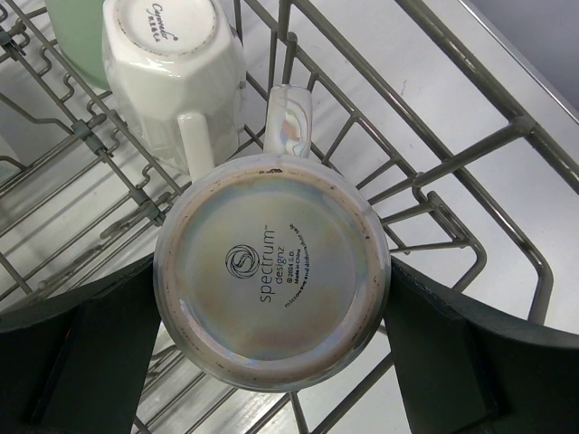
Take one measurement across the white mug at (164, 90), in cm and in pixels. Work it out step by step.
Physical size ~ 7.3 cm
Edge pixels: (112, 90), (242, 90)
Size in pixels = 242 - 112 = 130 px
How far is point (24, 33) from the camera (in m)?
0.288
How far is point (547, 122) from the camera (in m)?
0.371
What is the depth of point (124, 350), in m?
0.107
